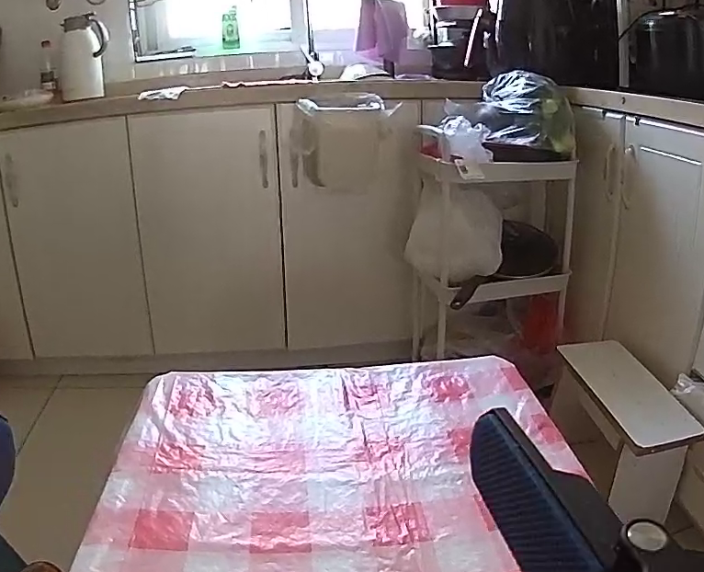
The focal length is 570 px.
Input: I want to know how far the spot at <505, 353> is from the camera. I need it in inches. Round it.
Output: The depth is 55 in.
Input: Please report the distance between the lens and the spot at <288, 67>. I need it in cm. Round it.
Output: It's roughly 175 cm from the lens.
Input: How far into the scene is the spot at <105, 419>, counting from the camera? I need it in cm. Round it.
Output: About 134 cm.
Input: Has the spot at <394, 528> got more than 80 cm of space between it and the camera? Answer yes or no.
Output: No.
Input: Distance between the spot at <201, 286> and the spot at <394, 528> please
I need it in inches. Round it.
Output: About 43 in, straight-line.
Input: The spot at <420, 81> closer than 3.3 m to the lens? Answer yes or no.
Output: Yes.
